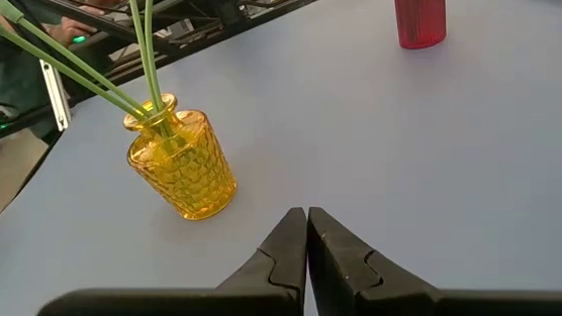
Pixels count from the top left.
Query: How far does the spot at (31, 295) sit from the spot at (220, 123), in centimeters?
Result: Around 25.6 cm
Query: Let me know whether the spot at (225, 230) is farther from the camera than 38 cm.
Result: Nope
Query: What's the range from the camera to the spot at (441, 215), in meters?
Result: Around 0.214 m
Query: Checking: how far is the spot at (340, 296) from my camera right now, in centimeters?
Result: Around 6.6 cm
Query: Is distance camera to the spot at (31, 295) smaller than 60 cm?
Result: Yep
